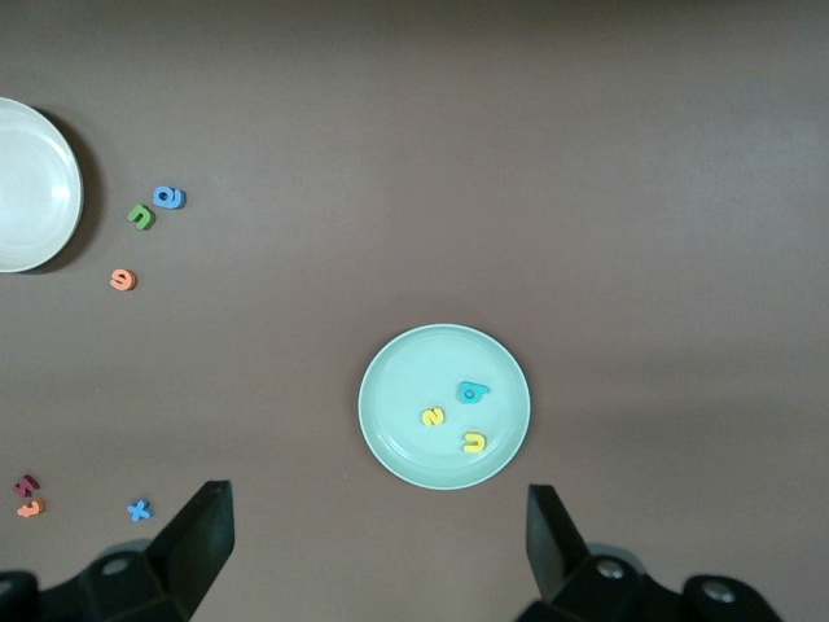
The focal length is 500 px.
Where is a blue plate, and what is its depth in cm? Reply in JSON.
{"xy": [444, 394], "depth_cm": 60.0}
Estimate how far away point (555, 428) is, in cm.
60.0
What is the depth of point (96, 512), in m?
0.649
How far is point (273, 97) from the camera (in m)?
0.572
